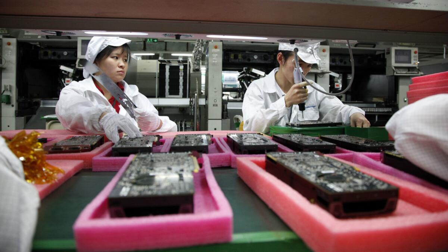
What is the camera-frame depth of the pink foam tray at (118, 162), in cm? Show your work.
Opposite edges: (91, 161), (164, 149)
Real size parallel to the image plane ≈ 25.6 cm
Size in the image = √((164 - 91)² + (161 - 149)²) = 74 px
Focal length ≈ 280 px
Distance = focal length × real size / size in the image = 280 × 25.6 / 74 = 96.9 cm
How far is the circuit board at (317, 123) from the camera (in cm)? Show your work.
Opposite edges: (285, 124), (342, 123)
Real size parallel to the image plane ≈ 33.5 cm
Size in the image = √((342 - 285)² + (124 - 123)²) = 57 px
Distance = focal length × real size / size in the image = 280 × 33.5 / 57 = 164.6 cm
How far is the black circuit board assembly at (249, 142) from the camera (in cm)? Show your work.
Opposite edges: (227, 143), (277, 143)
Real size parallel to the image plane ≈ 19.5 cm
Size in the image = 277 - 227 = 50 px
Distance = focal length × real size / size in the image = 280 × 19.5 / 50 = 109.2 cm
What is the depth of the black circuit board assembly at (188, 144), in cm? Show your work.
Opposite edges: (171, 143), (211, 143)
Real size parallel to the image plane ≈ 15.6 cm
Size in the image = 211 - 171 = 40 px
Distance = focal length × real size / size in the image = 280 × 15.6 / 40 = 109.2 cm
